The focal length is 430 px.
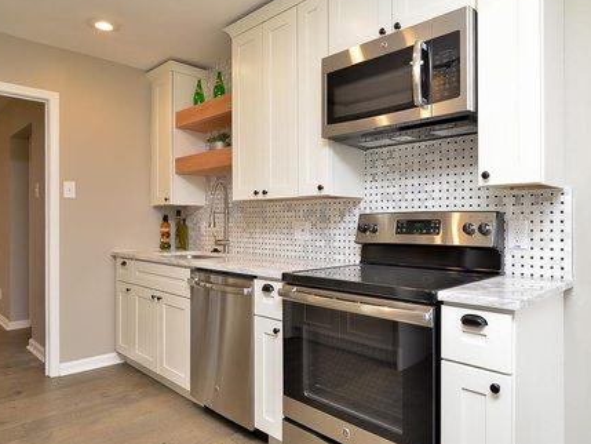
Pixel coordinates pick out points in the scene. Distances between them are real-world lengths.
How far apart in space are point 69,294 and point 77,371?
60 centimetres

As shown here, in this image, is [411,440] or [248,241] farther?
[248,241]

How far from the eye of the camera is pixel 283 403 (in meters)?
2.02

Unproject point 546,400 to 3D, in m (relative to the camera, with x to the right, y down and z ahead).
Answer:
(0.91, 0.65, 1.53)

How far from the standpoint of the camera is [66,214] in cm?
337

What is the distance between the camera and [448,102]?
1711 mm

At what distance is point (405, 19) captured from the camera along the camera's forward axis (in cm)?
190

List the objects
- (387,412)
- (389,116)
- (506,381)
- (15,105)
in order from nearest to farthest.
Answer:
(506,381) < (387,412) < (389,116) < (15,105)

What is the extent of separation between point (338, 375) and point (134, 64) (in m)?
3.12

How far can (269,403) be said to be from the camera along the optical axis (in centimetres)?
213

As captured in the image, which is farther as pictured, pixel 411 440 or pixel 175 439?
pixel 175 439

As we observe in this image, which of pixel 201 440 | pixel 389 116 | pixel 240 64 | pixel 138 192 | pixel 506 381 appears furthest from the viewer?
pixel 138 192

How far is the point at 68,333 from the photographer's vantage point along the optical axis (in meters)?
3.34

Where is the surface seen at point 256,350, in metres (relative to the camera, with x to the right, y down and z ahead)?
(-0.20, 0.66, 2.20)

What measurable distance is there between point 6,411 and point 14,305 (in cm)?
246

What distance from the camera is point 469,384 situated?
1351 mm

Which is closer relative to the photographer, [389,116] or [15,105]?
[389,116]

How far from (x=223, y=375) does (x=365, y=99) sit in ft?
5.35

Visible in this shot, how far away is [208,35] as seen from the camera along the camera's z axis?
3.11 metres

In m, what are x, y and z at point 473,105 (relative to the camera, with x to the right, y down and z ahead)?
(0.69, -0.45, 1.67)

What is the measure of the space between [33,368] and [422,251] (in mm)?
3173

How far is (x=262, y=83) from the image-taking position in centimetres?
263

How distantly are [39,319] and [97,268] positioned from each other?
0.84 meters
